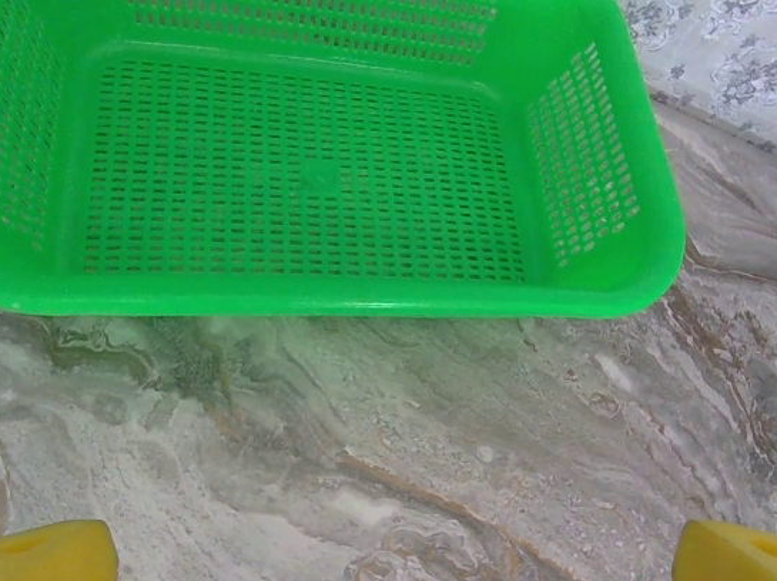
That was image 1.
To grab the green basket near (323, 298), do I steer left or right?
From what I can see, left.

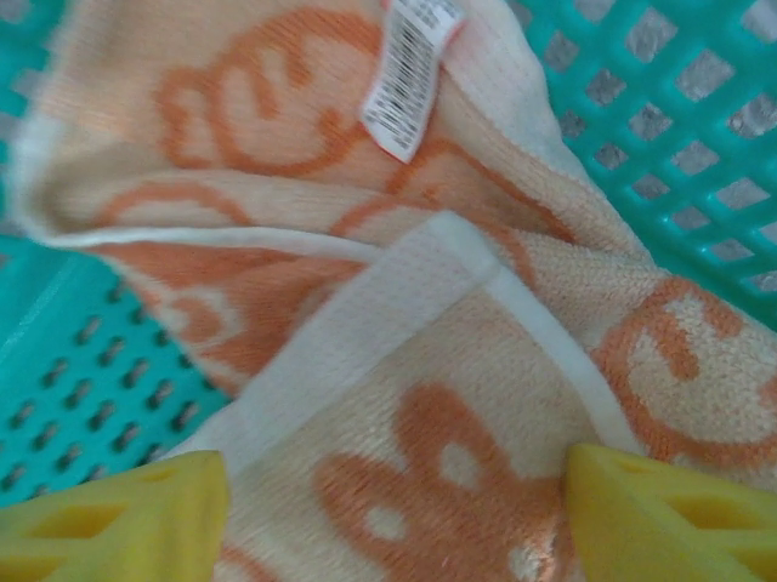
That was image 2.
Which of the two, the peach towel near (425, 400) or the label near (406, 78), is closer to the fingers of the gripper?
The peach towel is nearer.

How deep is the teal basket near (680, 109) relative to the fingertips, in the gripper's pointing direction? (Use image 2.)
About 1.8 cm.

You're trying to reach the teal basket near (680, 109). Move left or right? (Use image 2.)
Hmm, right.

